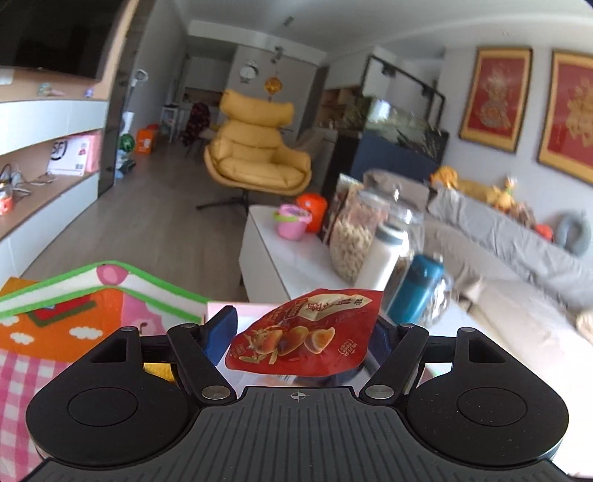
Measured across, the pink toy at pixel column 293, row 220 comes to 0.118m.
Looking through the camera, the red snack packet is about 0.119m away.
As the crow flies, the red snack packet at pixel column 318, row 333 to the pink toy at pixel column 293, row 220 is 0.795m.
